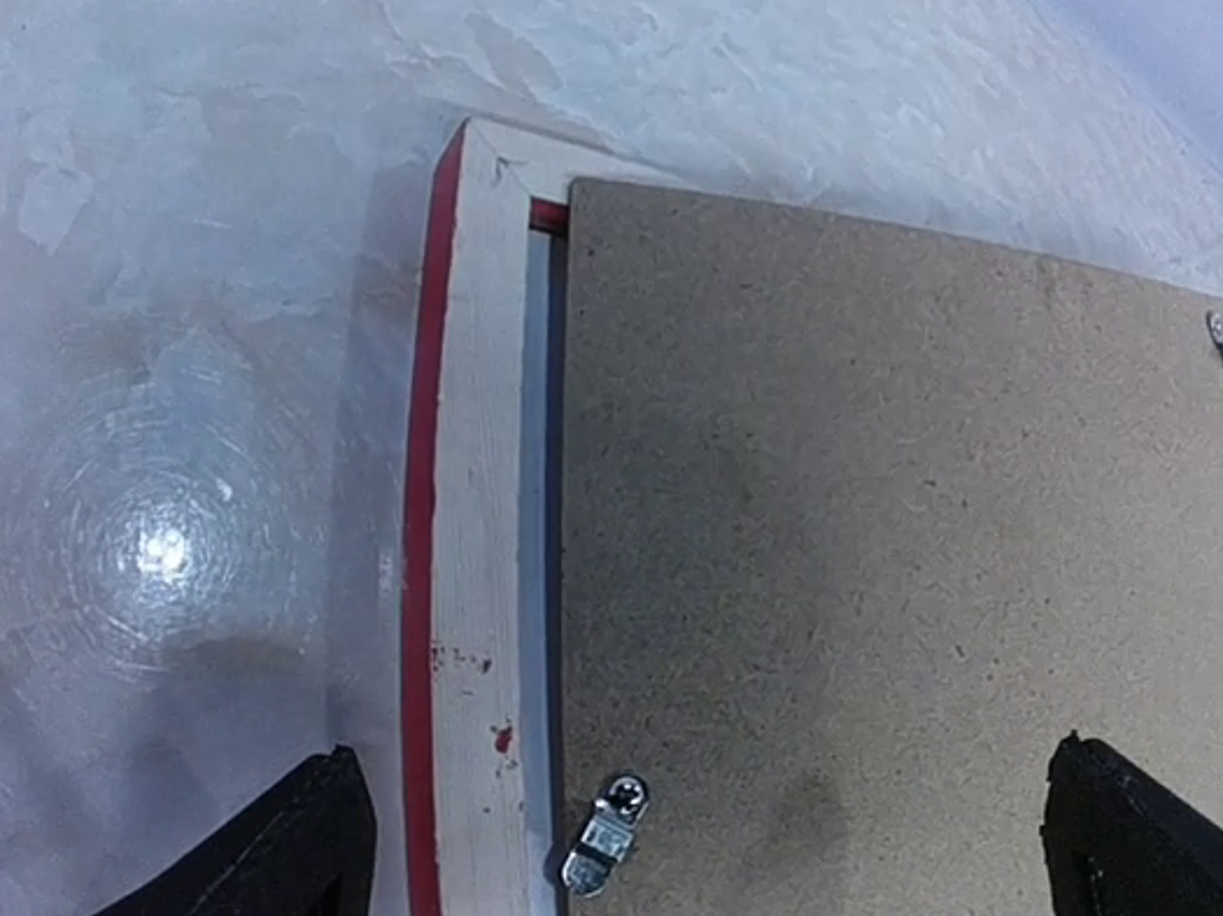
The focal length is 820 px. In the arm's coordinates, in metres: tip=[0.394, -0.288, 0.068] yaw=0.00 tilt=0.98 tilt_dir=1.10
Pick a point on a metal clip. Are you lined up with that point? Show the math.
Metal clip: pixel (606, 837)
Spot straight below the gripper: (592, 786)
Offset right in the image: about 0.002 m
Offset up in the image: about -0.009 m
Image right, in the arm's axes = (cos(yaw), sin(yaw)) = (cos(0.00), sin(0.00)) = (1.000, 0.000)
Image up, in the arm's axes = (-sin(yaw), cos(yaw)) = (0.000, 1.000)
Move = offset right * image right + offset up * image up = 0.002 * (1.000, 0.000) + (-0.009) * (0.000, 1.000) = (0.002, -0.009) m
Goal = tip + move = (0.394, -0.288) + (0.002, -0.009) = (0.396, -0.297) m
Length of the move = sqrt(0.002^2 + (-0.009)^2) = 0.009 m
Lined up (within 0.02 m)? 0.009 < 0.02, so yes
